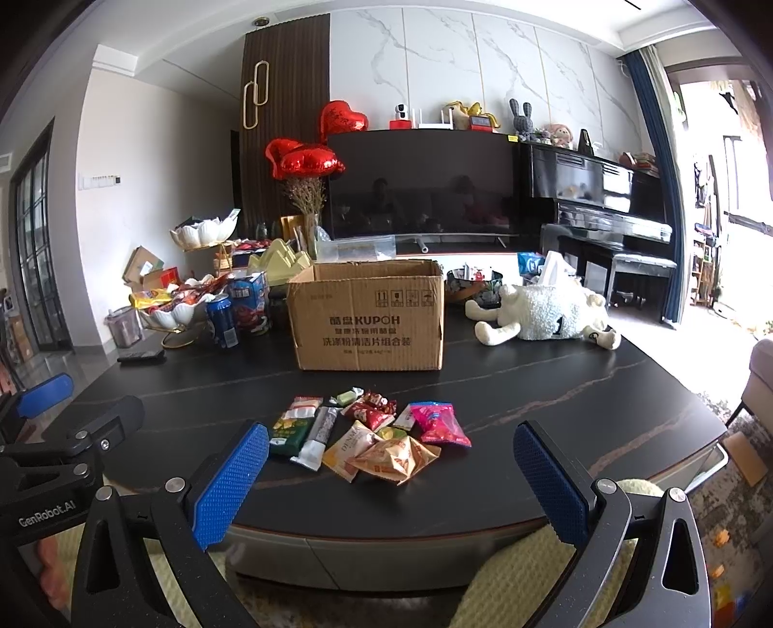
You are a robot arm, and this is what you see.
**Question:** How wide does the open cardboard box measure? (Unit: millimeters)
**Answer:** 231 millimeters.

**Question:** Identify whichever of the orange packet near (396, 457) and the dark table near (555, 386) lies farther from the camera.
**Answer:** The dark table.

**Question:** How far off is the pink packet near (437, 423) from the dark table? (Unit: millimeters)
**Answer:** 221 millimeters.

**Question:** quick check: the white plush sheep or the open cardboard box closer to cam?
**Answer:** The open cardboard box.

